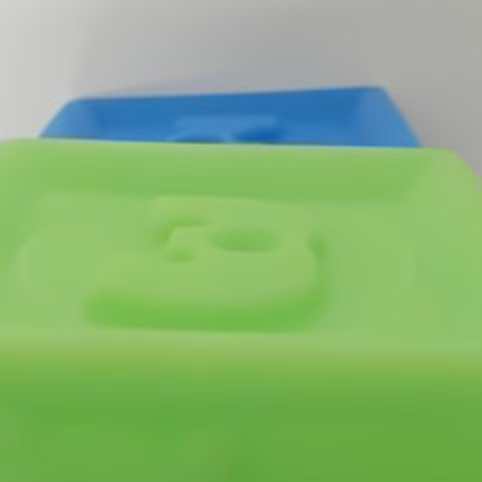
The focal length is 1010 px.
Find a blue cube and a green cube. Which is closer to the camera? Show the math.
Blue cube: pixel (311, 117), depth ≈ 15.9 cm
Green cube: pixel (165, 407), depth ≈ 7.3 cm
Comparison: 7.3 < 15.9
Closer to the camera: green cube
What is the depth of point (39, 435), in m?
0.07
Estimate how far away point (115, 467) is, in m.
0.07
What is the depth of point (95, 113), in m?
0.17
